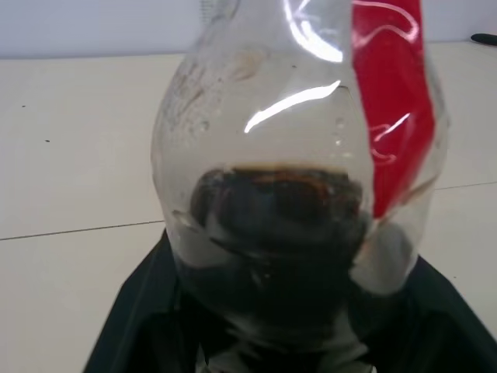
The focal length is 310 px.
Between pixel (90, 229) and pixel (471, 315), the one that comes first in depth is pixel (471, 315).
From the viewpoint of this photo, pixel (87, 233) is 8 inches away.
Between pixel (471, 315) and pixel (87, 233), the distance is 8 inches.
